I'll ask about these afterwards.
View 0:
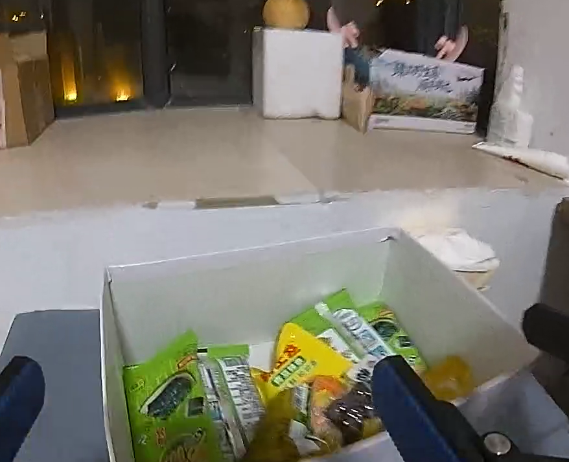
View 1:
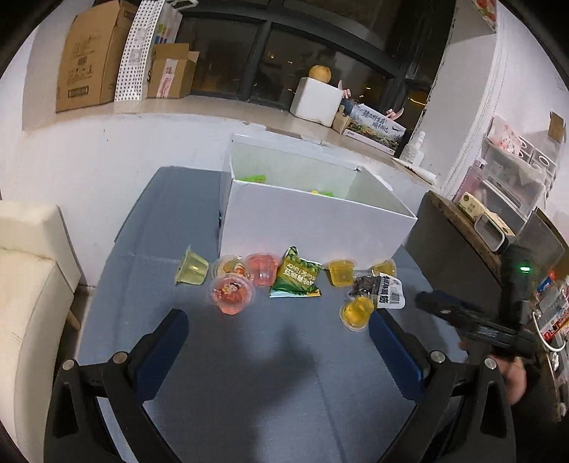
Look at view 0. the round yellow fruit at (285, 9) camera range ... 71.5 cm.
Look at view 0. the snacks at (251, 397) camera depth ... 30.9 cm.
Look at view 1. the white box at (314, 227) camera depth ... 27.2 cm.
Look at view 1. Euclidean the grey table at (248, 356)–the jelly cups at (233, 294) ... 6.7 cm.
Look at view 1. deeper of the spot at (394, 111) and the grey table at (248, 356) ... The spot at (394, 111).
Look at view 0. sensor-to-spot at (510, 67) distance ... 70.0 cm.
